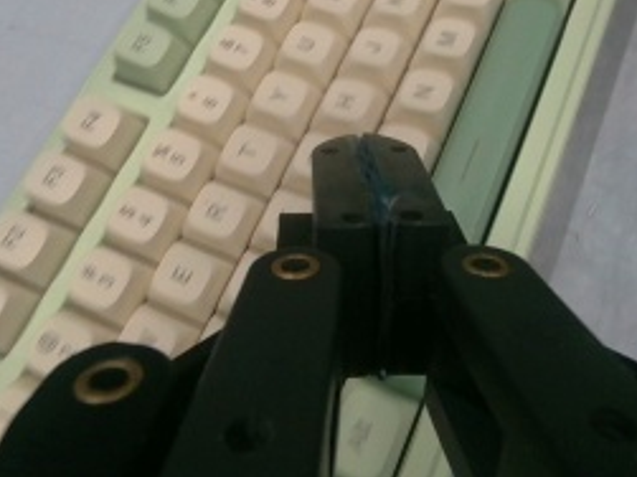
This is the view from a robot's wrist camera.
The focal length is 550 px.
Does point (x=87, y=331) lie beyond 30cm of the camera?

No.

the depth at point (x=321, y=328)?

Approximately 2.6in.

